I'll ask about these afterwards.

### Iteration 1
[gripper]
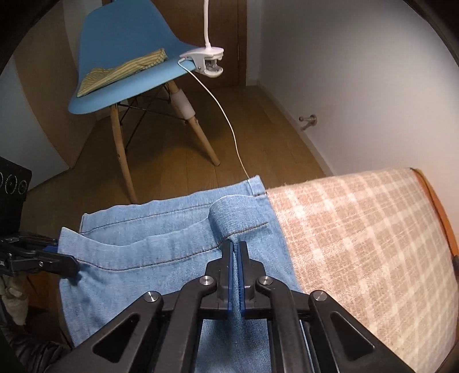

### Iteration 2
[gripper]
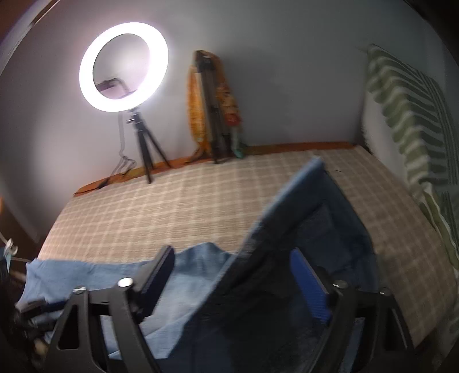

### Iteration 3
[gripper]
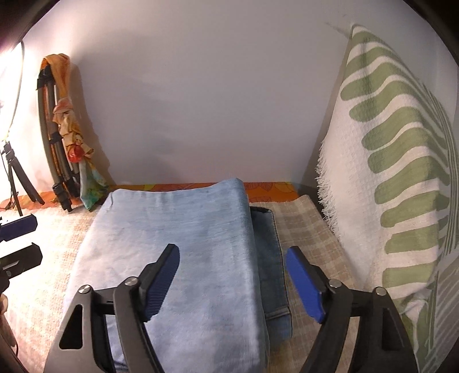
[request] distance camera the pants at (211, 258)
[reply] 17.8 centimetres, roughly.
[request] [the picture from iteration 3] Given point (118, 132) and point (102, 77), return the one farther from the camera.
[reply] That's point (118, 132).
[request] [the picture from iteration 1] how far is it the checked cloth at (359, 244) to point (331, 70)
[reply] I get 62.4 centimetres.
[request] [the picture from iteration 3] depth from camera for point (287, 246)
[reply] Around 24.8 centimetres.
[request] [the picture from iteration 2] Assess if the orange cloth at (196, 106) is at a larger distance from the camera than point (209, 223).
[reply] yes
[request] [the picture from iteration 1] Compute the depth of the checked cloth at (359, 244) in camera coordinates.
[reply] I'd say 14.2 centimetres.
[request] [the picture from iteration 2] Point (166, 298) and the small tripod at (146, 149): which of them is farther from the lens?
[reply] That would be the small tripod at (146, 149).
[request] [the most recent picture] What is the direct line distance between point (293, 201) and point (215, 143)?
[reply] About 18.5 centimetres, straight-line.
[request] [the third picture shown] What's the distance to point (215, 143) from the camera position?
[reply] I'd say 32.1 centimetres.
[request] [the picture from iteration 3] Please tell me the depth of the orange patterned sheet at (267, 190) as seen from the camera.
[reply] Approximately 37.0 centimetres.
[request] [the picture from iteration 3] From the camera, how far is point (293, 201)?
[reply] Depth: 33.3 centimetres.
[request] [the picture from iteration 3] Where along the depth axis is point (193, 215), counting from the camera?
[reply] The depth is 22.2 centimetres.
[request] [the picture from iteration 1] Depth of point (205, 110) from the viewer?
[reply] It's roughly 91.4 centimetres from the lens.
